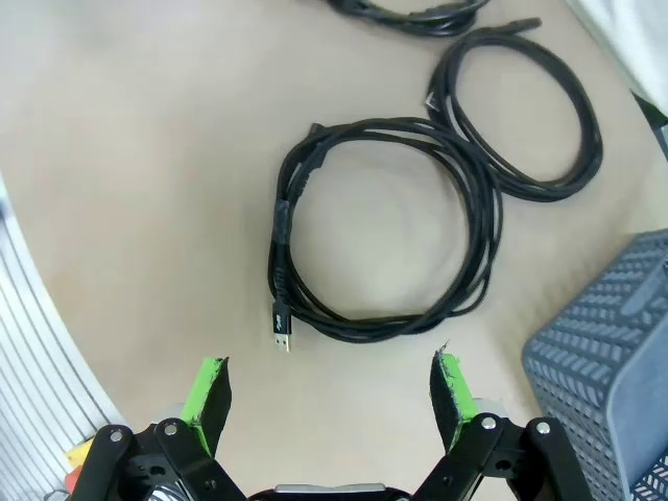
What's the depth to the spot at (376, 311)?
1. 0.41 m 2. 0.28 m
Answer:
2
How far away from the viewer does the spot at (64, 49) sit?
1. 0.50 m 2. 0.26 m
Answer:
2
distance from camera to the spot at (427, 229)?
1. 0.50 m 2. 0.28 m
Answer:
2
